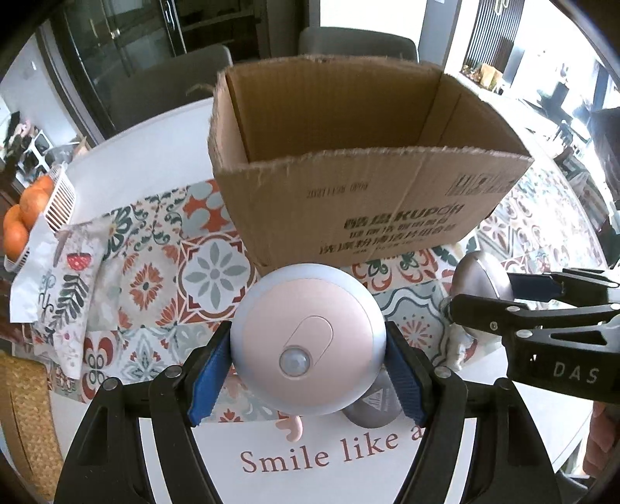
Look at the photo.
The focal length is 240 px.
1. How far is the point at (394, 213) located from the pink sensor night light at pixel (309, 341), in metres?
~0.105 metres
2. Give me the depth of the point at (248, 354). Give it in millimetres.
~93 millimetres
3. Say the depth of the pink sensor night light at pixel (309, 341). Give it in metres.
~0.091 metres
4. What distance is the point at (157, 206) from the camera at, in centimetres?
~28.2 centimetres
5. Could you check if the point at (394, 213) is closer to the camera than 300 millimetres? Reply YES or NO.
YES
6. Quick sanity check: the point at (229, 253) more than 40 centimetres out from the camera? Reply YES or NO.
NO
